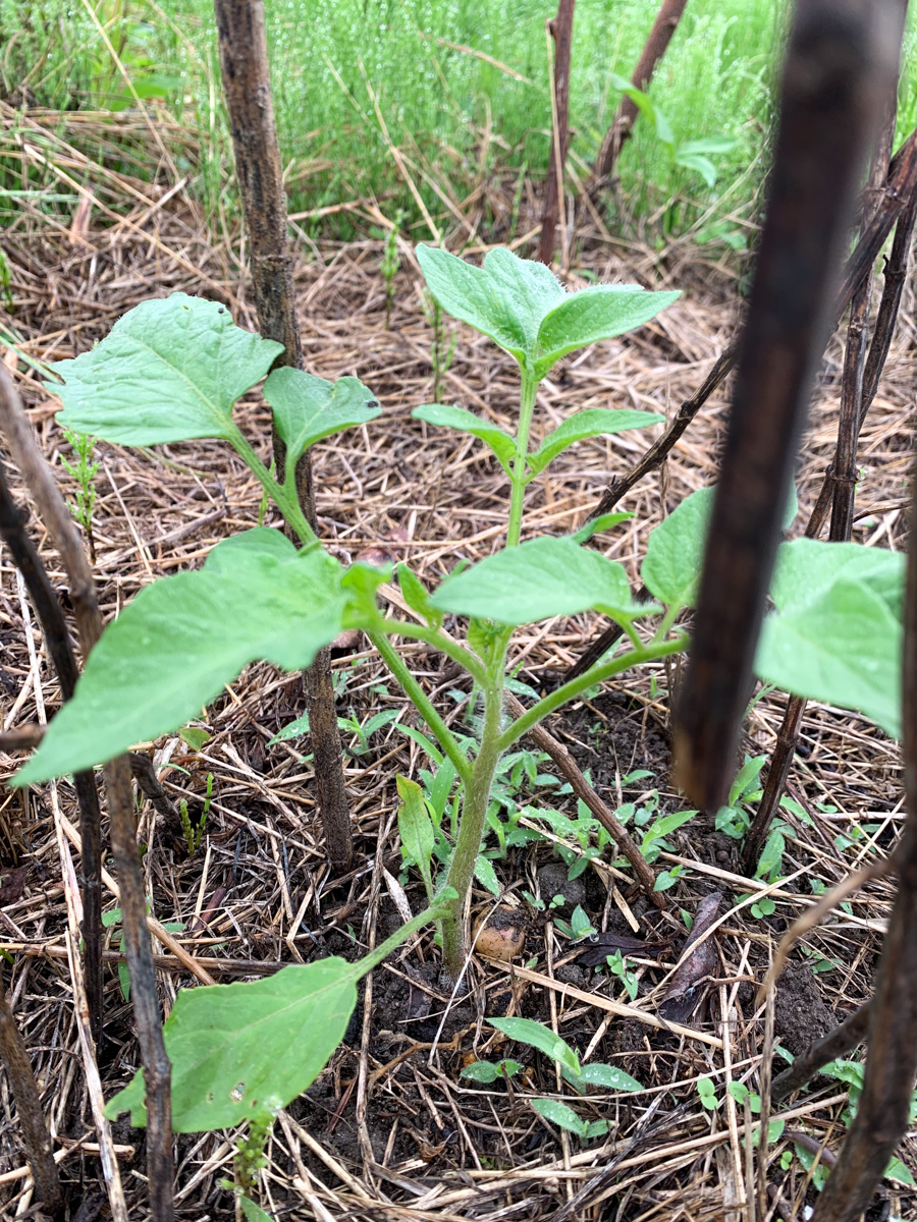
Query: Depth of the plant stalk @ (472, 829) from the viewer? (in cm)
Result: 42.6 cm
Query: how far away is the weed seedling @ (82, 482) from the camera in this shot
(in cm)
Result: 54.2 cm
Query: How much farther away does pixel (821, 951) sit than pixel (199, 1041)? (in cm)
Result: 10.4 cm
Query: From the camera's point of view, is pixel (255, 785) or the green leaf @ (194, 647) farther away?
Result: Pixel (255, 785)
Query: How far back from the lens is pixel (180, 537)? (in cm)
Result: 66.9 cm
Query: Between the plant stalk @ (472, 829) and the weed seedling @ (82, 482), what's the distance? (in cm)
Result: 26.0 cm
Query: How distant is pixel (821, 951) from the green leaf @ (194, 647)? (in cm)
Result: 31.5 cm
